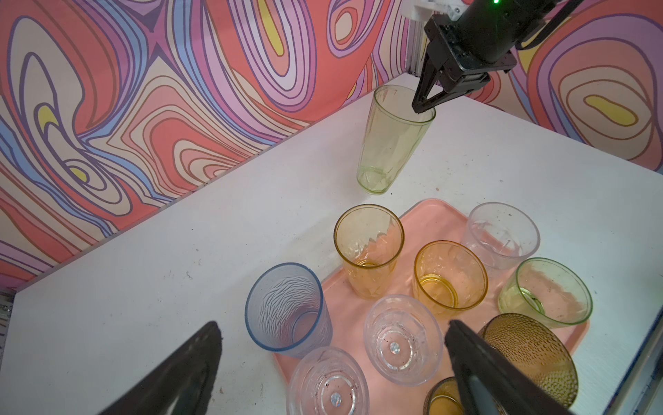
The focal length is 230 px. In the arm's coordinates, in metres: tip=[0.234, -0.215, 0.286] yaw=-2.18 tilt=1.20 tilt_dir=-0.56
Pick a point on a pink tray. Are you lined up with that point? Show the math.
Pink tray: pixel (431, 222)
Spot straight below the gripper: (355, 394)
Gap right in the image ≈ 0.155 m
Gap up in the image ≈ 0.235 m
Image right, in the arm's axes = (cos(yaw), sin(yaw)) = (cos(-2.18), sin(-2.18)) = (-0.572, -0.820)
Image up, in the arm's axes = (-sin(yaw), cos(yaw)) = (0.820, -0.572)
Move = gap right × image right + gap up × image up = 0.155 × (-0.572, -0.820) + 0.235 × (0.820, -0.572) = (0.104, -0.262) m
New position = tip + move = (0.234, -0.215) + (0.104, -0.262) = (0.338, -0.477) m
Length of the move = √(0.104² + (-0.262)²) = 0.282 m
Lined up (within 0.02 m)? 0.282 ≥ 0.02, so no
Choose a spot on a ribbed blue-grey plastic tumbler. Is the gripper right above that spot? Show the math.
Ribbed blue-grey plastic tumbler: pixel (275, 297)
Spot straight below the gripper: (355, 394)
Gap right in the image ≈ -0.091 m
Gap up in the image ≈ 0.084 m
Image right, in the arm's axes = (cos(yaw), sin(yaw)) = (cos(-2.18), sin(-2.18)) = (-0.572, -0.820)
Image up, in the arm's axes = (-sin(yaw), cos(yaw)) = (0.820, -0.572)
Move = gap right × image right + gap up × image up = -0.091 × (-0.572, -0.820) + 0.084 × (0.820, -0.572) = (0.121, 0.027) m
New position = tip + move = (0.234, -0.215) + (0.121, 0.027) = (0.355, -0.188) m
Length of the move = √(0.121² + 0.027²) = 0.124 m
Lined up (within 0.02 m)? 0.124 ≥ 0.02, so no
